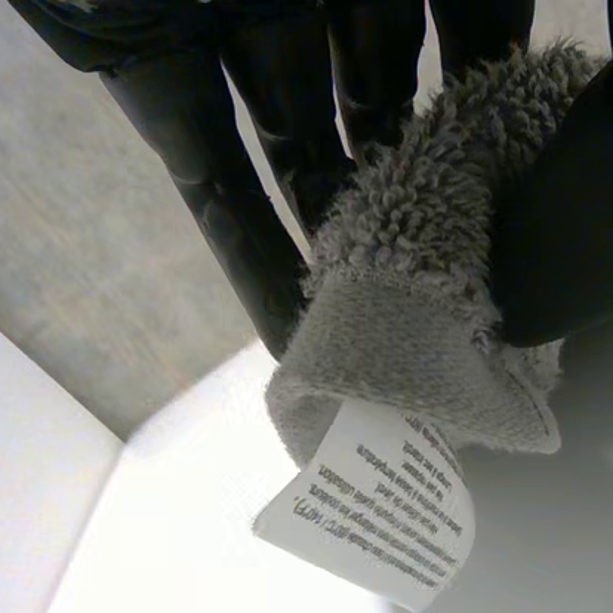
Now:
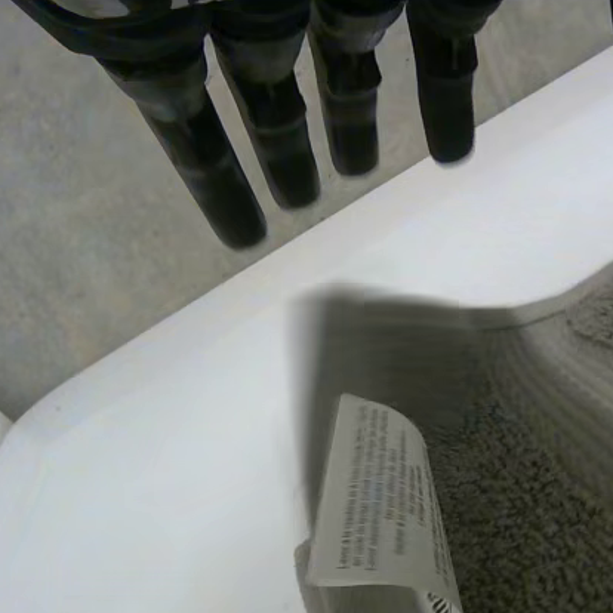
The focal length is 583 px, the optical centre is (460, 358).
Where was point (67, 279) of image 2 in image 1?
[163, 320]
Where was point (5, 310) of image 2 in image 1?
[115, 349]
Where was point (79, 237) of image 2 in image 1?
[171, 284]
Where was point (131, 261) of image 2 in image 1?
[213, 302]
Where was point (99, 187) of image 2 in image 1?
[187, 241]
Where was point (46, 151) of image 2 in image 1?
[145, 215]
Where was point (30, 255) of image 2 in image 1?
[134, 302]
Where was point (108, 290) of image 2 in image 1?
[196, 328]
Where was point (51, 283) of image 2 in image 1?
[150, 324]
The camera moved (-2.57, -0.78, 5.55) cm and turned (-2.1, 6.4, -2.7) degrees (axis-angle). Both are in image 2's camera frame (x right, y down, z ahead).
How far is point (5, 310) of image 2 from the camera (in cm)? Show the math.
Same point in image 1: (115, 349)
Lens distortion: too large to triangulate
Depth by eye ~ 51.0 cm
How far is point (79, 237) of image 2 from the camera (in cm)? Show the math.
Same point in image 1: (171, 284)
Lens distortion: small
Without the rotation = (171, 284) rotated by (2.1, -6.4, 2.7) degrees = (87, 240)
Disparity in x = 87 - 79 = 8 px, too small to triangulate
Depth by eye ~ 51.1 cm
